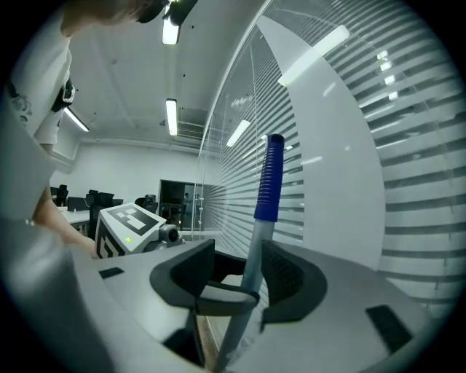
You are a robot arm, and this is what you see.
Any idea how wide the blue grip at pixel column 272, row 167 is?
(1) 1 centimetre
(2) 3 centimetres
Answer: (2)
